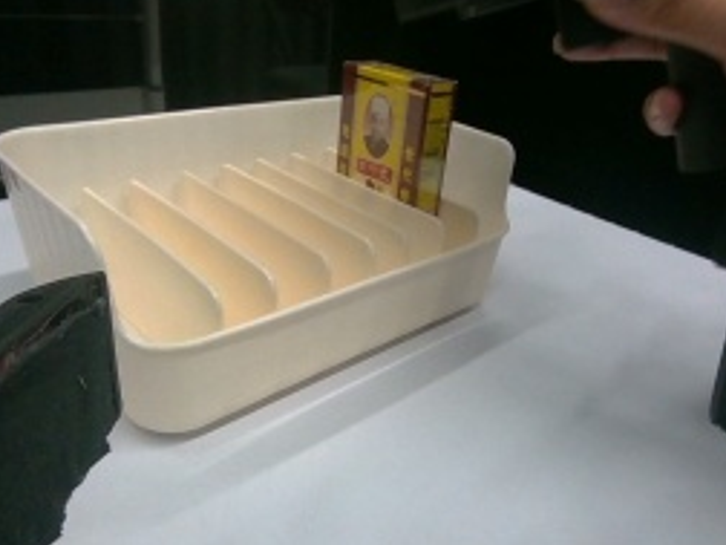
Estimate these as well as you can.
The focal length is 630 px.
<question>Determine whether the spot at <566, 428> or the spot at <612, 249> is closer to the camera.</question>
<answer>the spot at <566, 428></answer>
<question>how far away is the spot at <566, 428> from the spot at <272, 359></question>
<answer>approx. 13.4 cm</answer>
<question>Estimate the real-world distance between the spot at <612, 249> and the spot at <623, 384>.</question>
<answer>approx. 17.7 cm</answer>
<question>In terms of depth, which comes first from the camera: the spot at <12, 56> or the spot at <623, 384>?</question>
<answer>the spot at <623, 384></answer>
